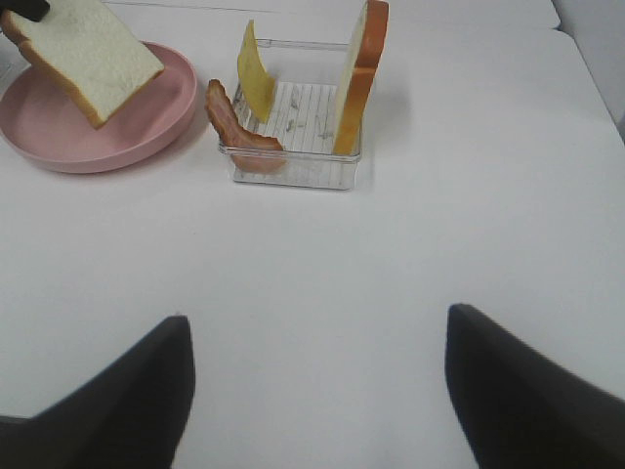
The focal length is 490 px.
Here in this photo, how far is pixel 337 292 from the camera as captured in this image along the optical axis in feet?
1.31

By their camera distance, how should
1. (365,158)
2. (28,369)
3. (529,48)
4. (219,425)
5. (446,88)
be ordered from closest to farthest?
1. (219,425)
2. (28,369)
3. (365,158)
4. (446,88)
5. (529,48)

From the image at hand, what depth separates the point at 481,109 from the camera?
549mm

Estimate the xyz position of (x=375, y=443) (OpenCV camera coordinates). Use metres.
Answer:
(0.041, 0.150, 0.326)

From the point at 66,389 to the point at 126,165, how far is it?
0.22 metres

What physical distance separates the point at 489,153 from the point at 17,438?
0.50 metres

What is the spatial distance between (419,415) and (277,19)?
54.5 cm

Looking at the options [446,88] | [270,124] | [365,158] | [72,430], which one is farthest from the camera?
[446,88]

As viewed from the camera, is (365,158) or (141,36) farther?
(141,36)

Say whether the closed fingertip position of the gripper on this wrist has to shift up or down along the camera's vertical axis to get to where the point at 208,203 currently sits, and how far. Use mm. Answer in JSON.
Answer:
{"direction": "up", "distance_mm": 43}

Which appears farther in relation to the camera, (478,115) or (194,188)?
(478,115)

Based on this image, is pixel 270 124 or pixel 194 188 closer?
pixel 194 188

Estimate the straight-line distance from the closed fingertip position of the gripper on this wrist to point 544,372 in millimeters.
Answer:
53

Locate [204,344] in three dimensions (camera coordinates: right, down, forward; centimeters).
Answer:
(-8.2, 9.6, 37.0)

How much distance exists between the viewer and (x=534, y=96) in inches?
22.23

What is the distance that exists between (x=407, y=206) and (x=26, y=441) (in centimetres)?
41.3

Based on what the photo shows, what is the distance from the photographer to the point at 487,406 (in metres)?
0.10

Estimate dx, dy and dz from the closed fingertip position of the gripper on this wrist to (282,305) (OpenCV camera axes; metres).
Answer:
(-0.024, 0.040, 0.271)

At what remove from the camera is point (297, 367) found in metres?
0.36

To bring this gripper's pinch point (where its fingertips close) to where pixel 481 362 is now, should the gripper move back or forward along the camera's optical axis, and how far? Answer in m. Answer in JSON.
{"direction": "back", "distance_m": 0.022}

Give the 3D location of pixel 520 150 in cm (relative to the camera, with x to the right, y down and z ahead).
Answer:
(21.4, -6.8, 50.7)

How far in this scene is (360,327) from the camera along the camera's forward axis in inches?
14.91

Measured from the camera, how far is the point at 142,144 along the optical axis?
46.9cm

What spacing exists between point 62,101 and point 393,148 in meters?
0.37

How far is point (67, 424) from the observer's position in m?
0.07

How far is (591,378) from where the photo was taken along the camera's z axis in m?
0.35

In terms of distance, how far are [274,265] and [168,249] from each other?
3.74 inches
